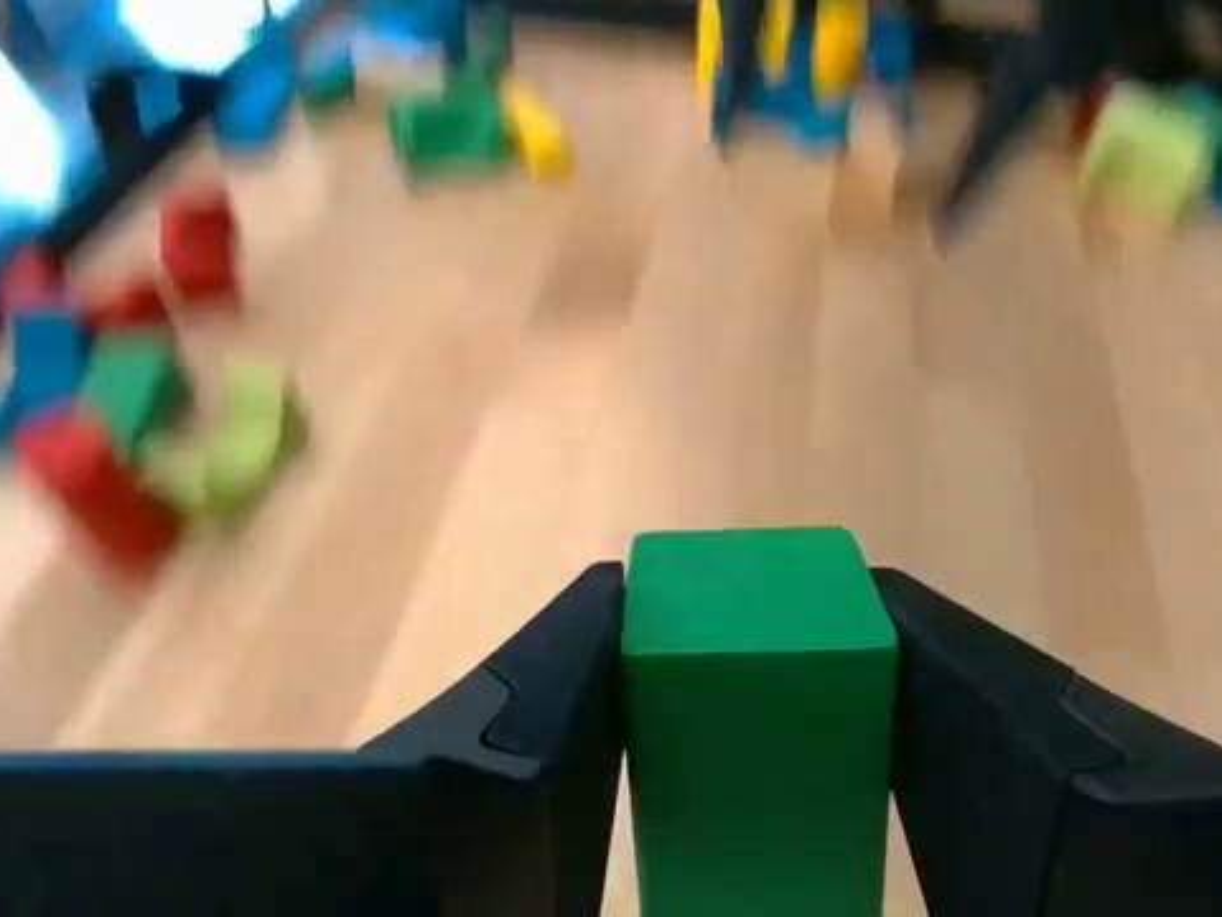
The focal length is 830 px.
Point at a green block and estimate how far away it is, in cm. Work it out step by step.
Position in the image: (757, 640)
Edges: (627, 723), (889, 723)
Apparent span = 889 − 627 = 262 px
Physical span ≈ 2.8 cm
Depth = focal length × physical span / apparent span = 830 × 2.8 / 262 = 8.9 cm
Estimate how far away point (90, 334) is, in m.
0.361
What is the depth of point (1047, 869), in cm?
6.2
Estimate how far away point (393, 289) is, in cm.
41.1
